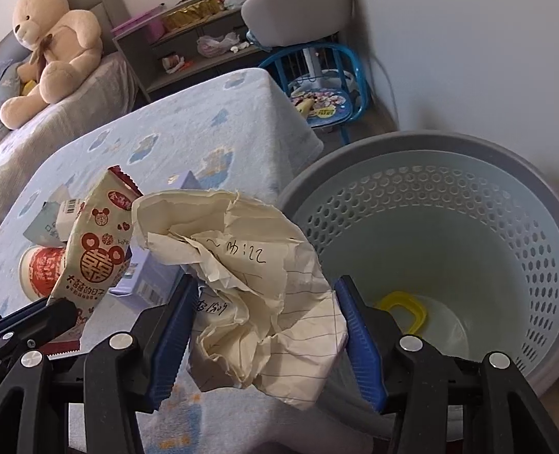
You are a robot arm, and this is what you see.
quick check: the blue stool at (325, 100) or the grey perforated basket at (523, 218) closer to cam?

grey perforated basket

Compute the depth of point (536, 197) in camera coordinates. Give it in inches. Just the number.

8.2

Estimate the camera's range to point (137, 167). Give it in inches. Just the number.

18.4

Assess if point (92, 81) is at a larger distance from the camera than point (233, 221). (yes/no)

yes

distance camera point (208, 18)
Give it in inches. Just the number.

55.9

